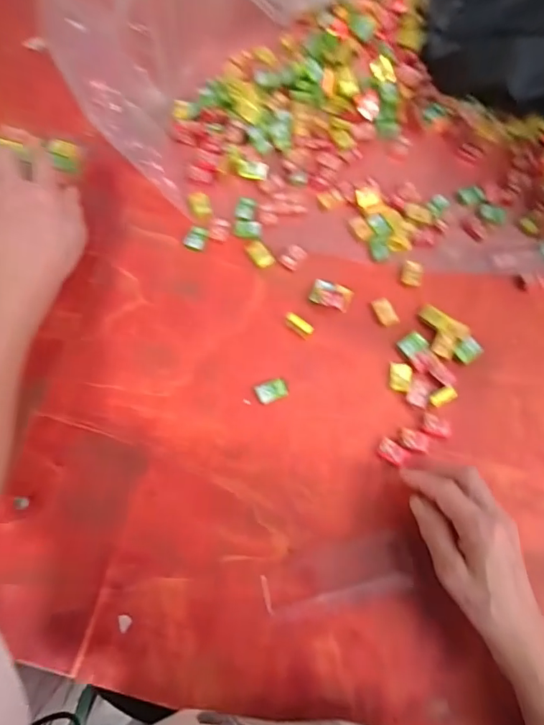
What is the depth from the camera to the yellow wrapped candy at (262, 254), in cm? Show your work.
Edges: (251, 241), (268, 267)
True size parallel to the image plane ≈ 3.2 cm
Size in the image = sqrt((268 - 251)^2 + (267 - 241)^2) = 31 px
Focal length ≈ 460 px
Distance from the camera = focal length * true size / size in the image = 460 * 3.2 / 31 = 47.5 cm
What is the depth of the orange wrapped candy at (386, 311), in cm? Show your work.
Edges: (377, 299), (391, 326)
True size parallel to the image plane ≈ 3.0 cm
Size in the image = sqrt((391 - 377)^2 + (326 - 299)^2) = 30 px
Distance from the camera = focal length * true size / size in the image = 460 * 3.0 / 30 = 46.0 cm
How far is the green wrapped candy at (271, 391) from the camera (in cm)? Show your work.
Edges: (255, 397), (287, 385)
True size parallel to the image plane ≈ 3.1 cm
Size in the image = sqrt((287 - 255)^2 + (397 - 385)^2) = 34 px
Distance from the camera = focal length * true size / size in the image = 460 * 3.1 / 34 = 41.9 cm
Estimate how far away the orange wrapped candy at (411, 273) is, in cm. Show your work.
Edges: (411, 260), (411, 287)
True size parallel to the image plane ≈ 2.7 cm
Size in the image = 287 - 260 = 27 px
Distance from the camera = focal length * true size / size in the image = 460 * 2.7 / 27 = 46.0 cm
